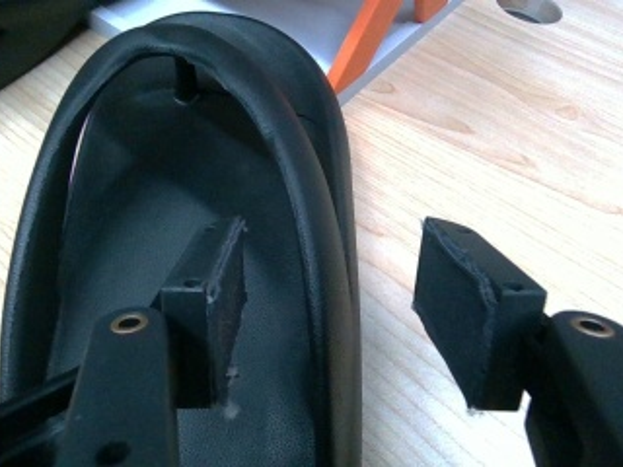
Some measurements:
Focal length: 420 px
Prompt: Guess how far the spot seen at (172, 195) is from the lens. (in centimeters) Roughly is fine. Just the number.
Response: 15

Prompt: Give me the range from the camera to the spot at pixel (511, 386). (in centimeters) Roughly is fine. Just the number.
Response: 8

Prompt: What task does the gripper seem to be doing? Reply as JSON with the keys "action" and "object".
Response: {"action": "grasp", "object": "black sandal"}

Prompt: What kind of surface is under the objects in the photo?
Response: a light wood-grain surface

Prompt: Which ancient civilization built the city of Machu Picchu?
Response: Machu Picchu was built by the Inca civilization.

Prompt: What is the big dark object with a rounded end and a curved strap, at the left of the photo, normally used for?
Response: wearing on a foot

Prompt: What's the depth to the spot at pixel (557, 131) (centimeters)? Roughly is fine. Just the number.
Response: 25

